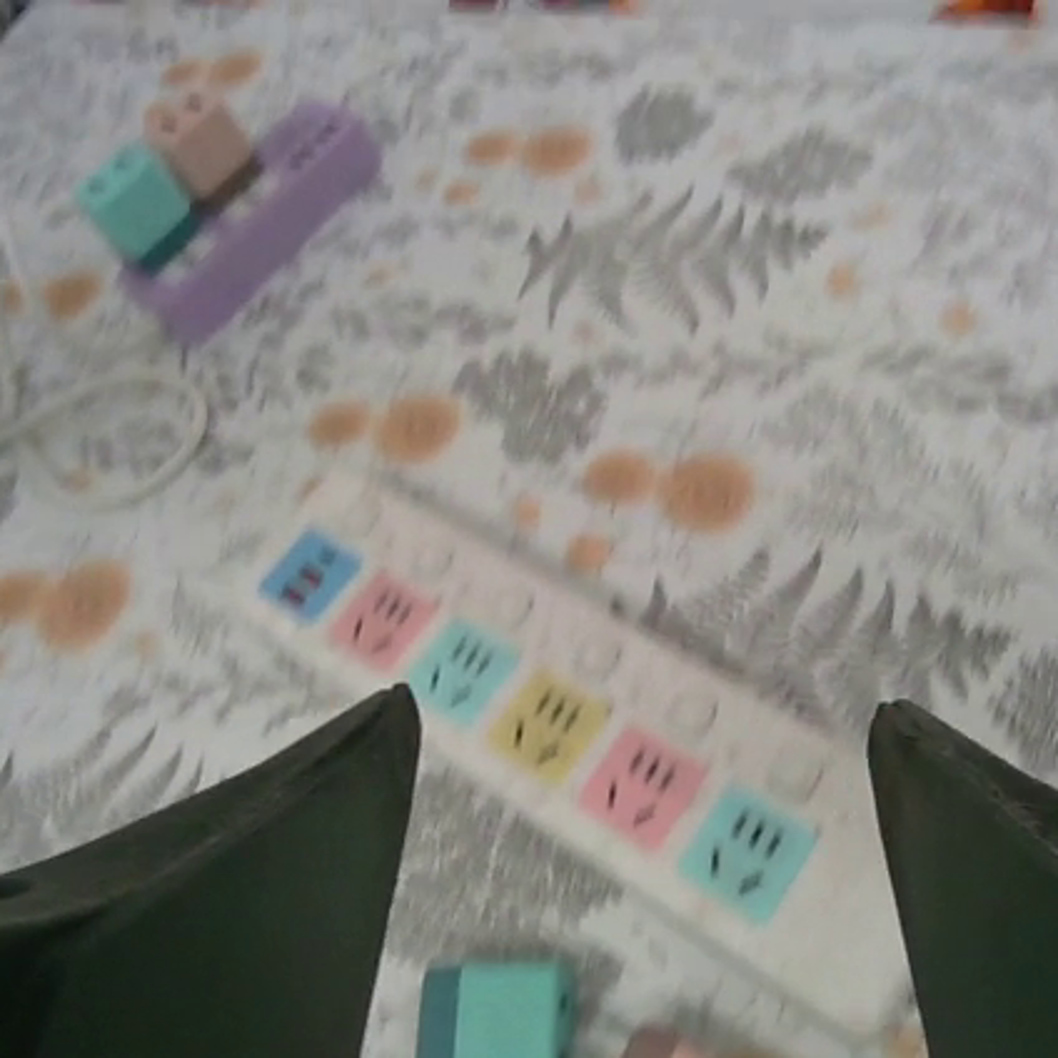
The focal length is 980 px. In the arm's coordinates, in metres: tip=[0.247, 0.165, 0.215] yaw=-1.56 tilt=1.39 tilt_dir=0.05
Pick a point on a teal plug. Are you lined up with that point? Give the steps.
Teal plug: at (495, 1029)
Spot straight below the gripper: (760, 937)
Gap right in the image ≈ -0.084 m
Gap up in the image ≈ -0.025 m
Image right, in the arm's axes = (cos(yaw), sin(yaw)) = (cos(-1.56), sin(-1.56)) = (0.011, -1.000)
Image up, in the arm's axes = (-sin(yaw), cos(yaw)) = (1.000, 0.011)
Move = gap right × image right + gap up × image up = -0.084 × (0.011, -1.000) + (-0.025) × (1.000, 0.011) = (-0.026, 0.084) m
Goal = tip + move = (0.247, 0.165) + (-0.026, 0.084) = (0.221, 0.249) m
Distance to move = √((-0.026)² + 0.084²) = 0.088 m
Lined up (within 0.02 m)? 0.088 ≥ 0.02, so no
